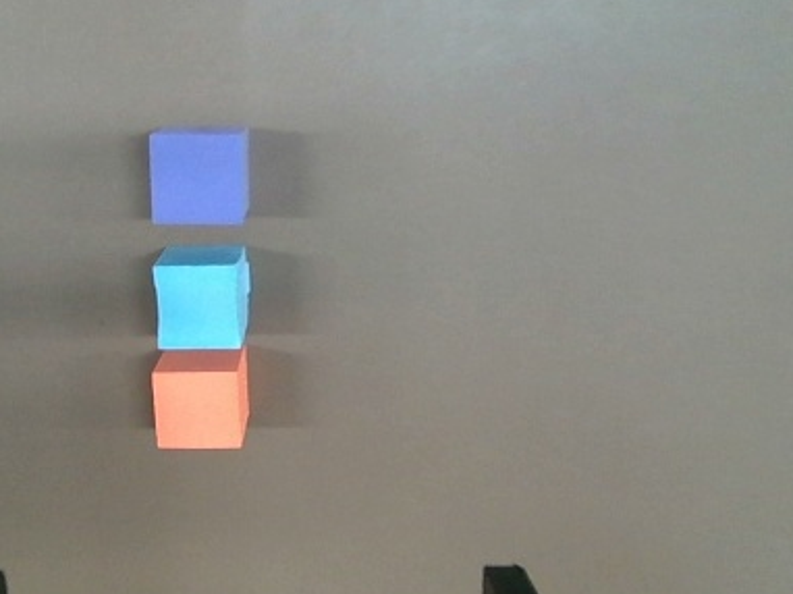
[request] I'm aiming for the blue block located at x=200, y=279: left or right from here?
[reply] That's left.
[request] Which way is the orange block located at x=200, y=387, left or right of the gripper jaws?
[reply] The orange block located at x=200, y=387? left.
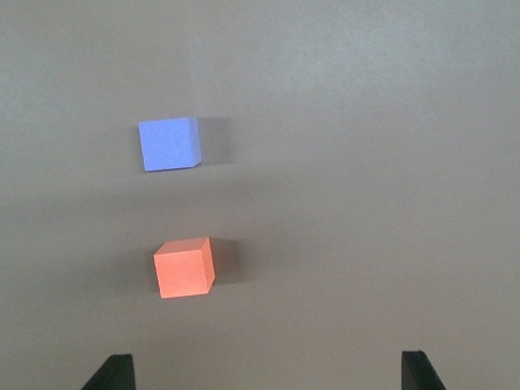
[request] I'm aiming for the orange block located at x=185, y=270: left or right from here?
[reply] That's left.
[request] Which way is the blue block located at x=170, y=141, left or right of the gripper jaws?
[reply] The blue block located at x=170, y=141? left.
